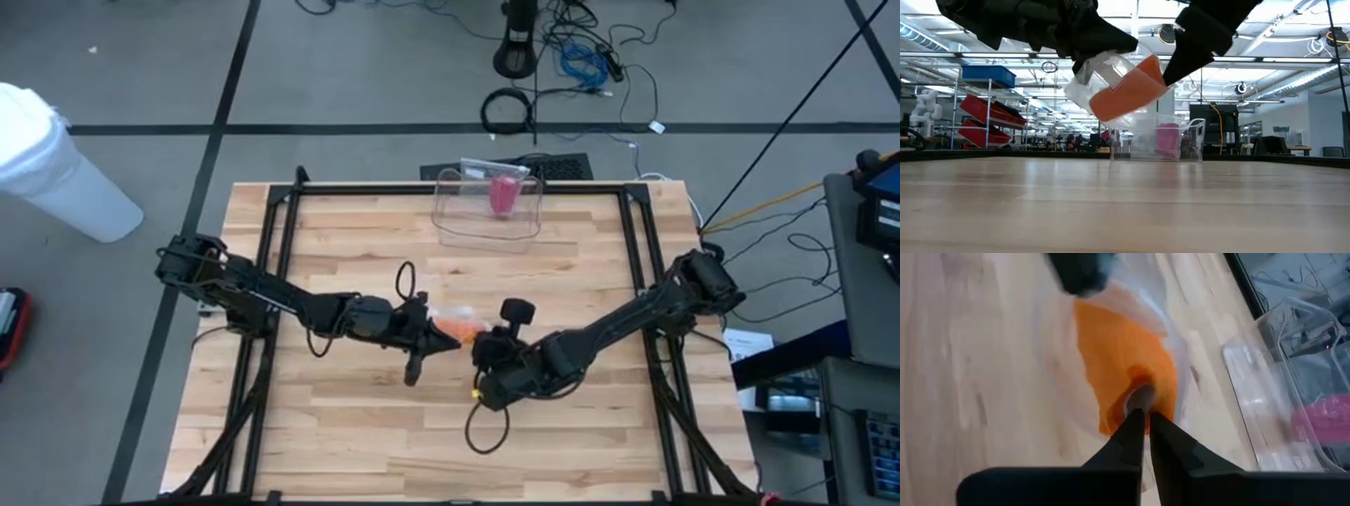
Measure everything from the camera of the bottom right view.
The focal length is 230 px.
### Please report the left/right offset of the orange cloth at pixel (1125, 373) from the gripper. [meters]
left: 0.011 m

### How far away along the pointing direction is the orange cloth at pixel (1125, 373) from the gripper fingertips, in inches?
0.7 in

